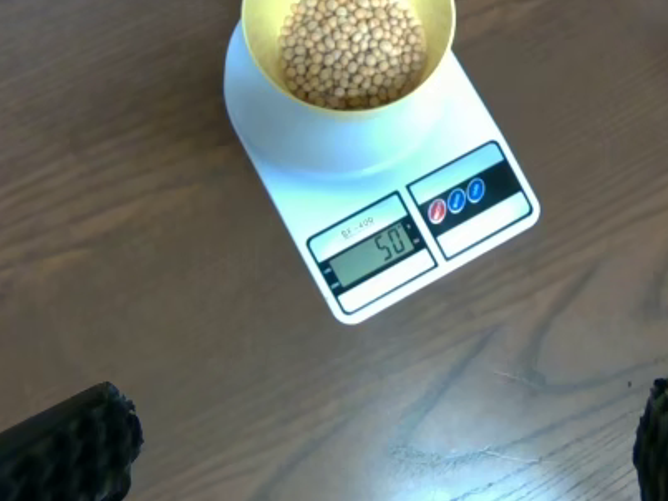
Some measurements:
Work out how far the point at (329, 201) is from the camera's viewpoint. In inches, please.

It's about 13.5in away.

What depth does the camera see the point at (453, 95) at (inches)?

Looks like 13.6in.

How far does the point at (204, 349) lie from the point of view of this shot (inches)?

That's 14.2in.

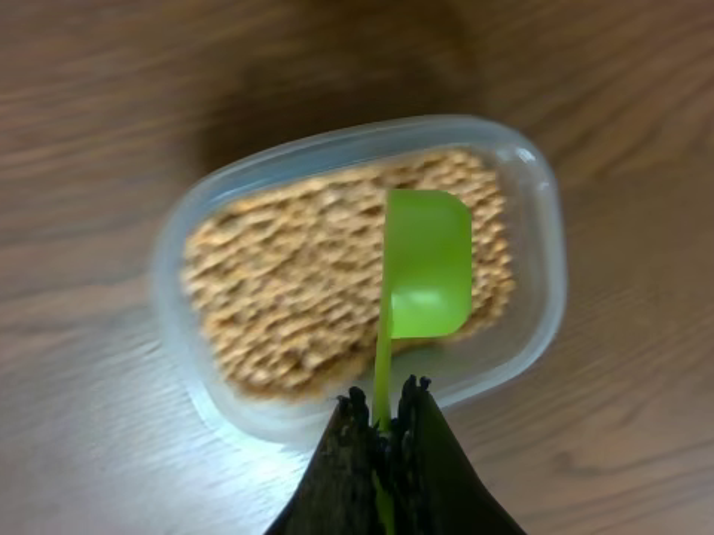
Work out how far the point at (12, 37) is from the camera's viewpoint. In inches, please.

It's about 8.0in away.

What depth does the camera see the point at (307, 229) at (inches)?

Looks like 7.6in.

How far does the point at (142, 137) lie from the point of view of this shot (inches)?

That's 8.8in.

